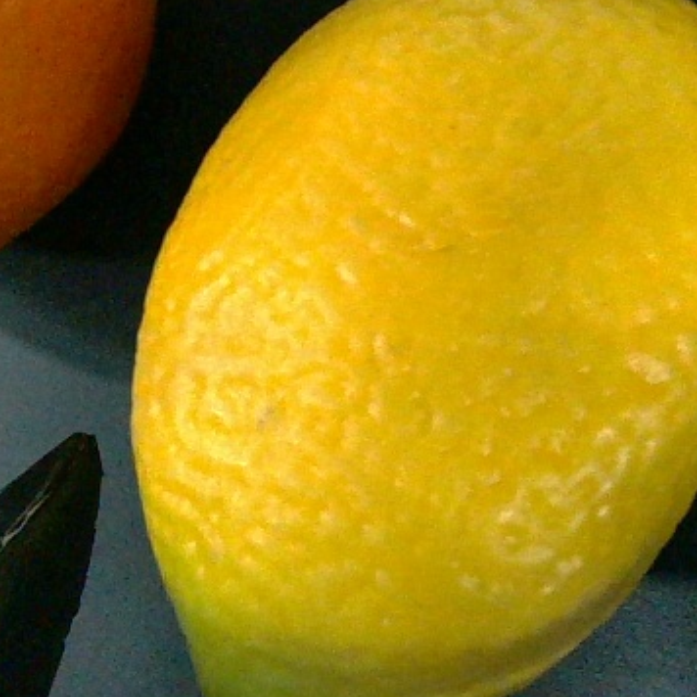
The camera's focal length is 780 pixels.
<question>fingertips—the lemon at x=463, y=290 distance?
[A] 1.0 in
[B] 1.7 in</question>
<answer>B</answer>
